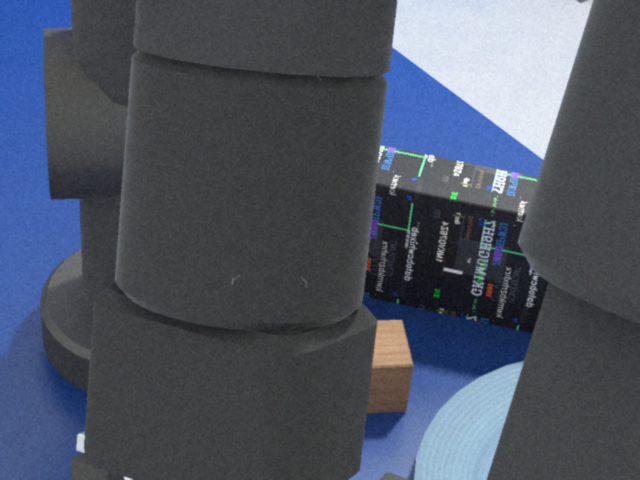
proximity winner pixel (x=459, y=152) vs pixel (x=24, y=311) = pixel (x=24, y=311)
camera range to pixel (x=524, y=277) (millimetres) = 883
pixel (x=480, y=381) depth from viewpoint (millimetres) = 852
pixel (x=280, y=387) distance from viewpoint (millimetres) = 374
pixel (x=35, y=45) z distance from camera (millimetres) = 1128
